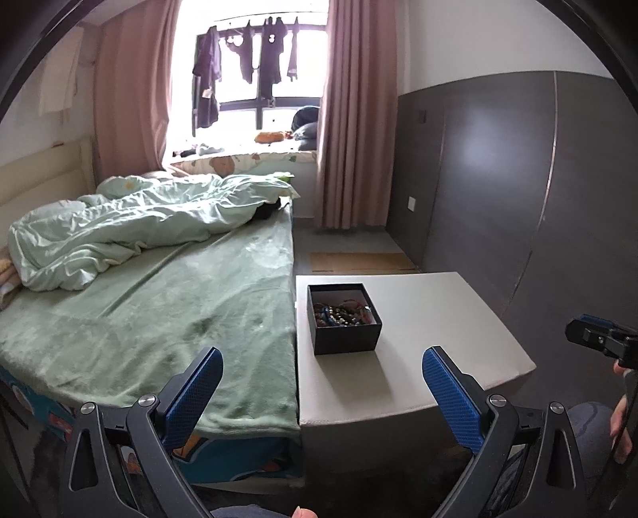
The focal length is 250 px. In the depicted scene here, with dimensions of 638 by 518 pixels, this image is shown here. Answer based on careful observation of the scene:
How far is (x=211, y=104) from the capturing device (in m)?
1.602

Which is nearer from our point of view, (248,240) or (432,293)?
(432,293)

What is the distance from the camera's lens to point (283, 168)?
1.707 meters

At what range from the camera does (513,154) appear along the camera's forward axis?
61.0 cm

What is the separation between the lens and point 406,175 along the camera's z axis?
5.017 feet

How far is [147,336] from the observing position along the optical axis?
1.163ft

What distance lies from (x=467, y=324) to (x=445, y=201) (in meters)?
0.932

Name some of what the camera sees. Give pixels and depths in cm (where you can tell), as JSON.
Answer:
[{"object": "dark grey wall panel", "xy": [499, 179], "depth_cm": 72.0}, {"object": "white low table", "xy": [418, 358]}, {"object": "bed", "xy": [159, 311], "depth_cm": 41.6}, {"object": "black open box", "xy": [344, 318], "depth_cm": 40.3}]

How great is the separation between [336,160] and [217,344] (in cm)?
155.8

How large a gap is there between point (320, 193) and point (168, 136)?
1.295 metres

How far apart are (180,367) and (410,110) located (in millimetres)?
1818

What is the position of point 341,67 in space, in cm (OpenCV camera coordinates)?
(13.9, -142.7, 120.9)

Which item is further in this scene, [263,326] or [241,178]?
[241,178]

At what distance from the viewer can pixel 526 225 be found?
617 millimetres

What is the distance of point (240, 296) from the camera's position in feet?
1.566

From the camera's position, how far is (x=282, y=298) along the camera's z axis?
49.3 centimetres

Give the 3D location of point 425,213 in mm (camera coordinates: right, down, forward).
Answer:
(627, -383, 1345)

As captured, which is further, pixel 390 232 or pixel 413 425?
pixel 390 232
